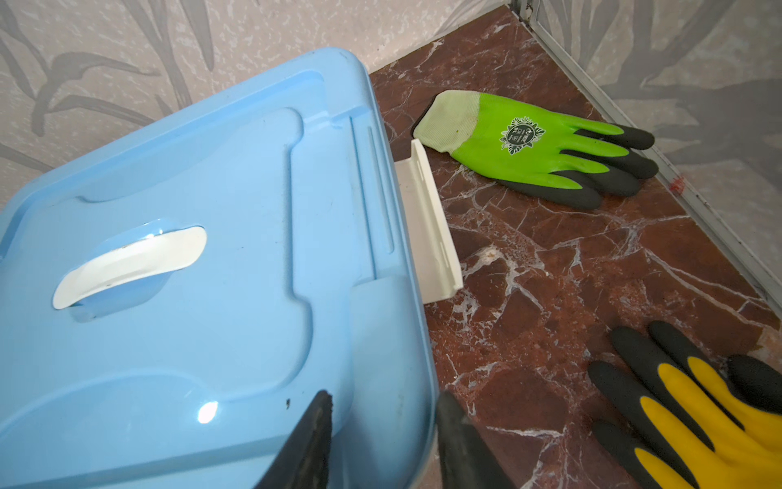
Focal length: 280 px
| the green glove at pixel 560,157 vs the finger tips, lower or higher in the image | higher |
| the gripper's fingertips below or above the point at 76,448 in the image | above |
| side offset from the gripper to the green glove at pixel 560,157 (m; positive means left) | -0.190 |
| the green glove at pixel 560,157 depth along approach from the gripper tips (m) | 0.229 |
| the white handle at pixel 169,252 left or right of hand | left |
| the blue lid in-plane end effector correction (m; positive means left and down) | 0.090, -0.009 |
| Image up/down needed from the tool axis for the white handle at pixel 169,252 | up |
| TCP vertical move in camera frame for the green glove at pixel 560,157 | up |
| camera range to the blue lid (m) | 0.146 |
